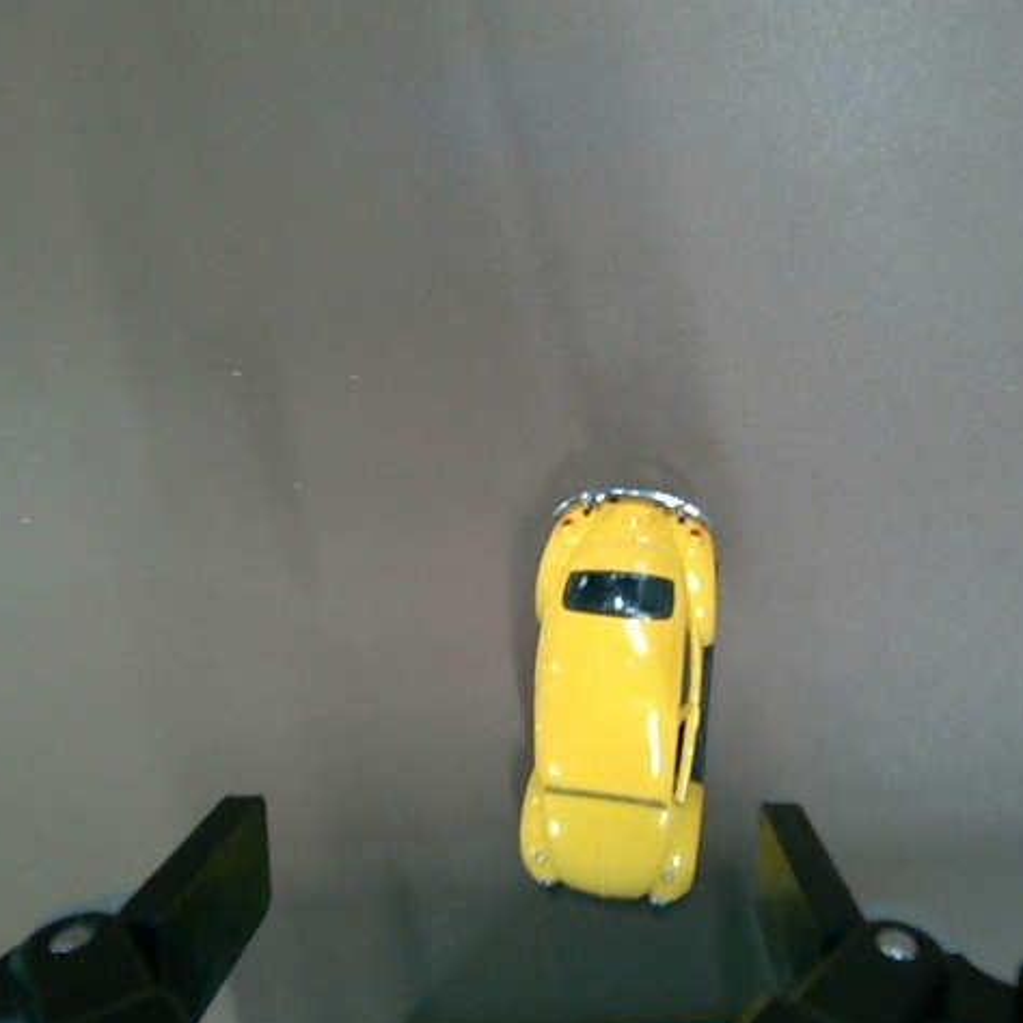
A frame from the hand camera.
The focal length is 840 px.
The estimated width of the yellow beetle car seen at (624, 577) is 0.04 m.
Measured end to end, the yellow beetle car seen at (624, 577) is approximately 0.10 m.
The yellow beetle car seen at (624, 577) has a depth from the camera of 0.20 m.
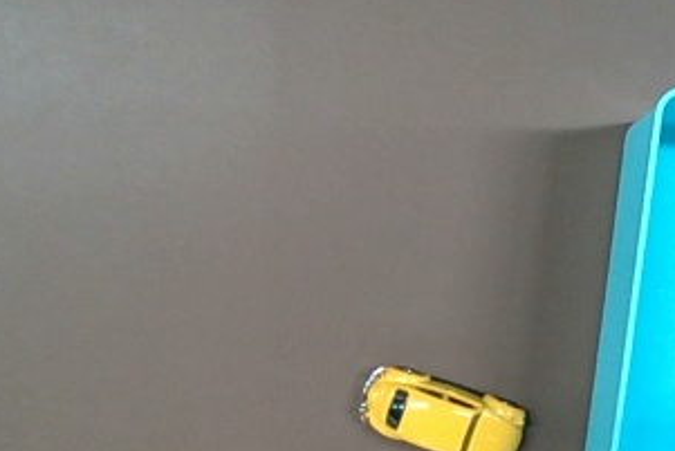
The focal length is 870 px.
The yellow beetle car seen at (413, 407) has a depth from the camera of 0.56 m.
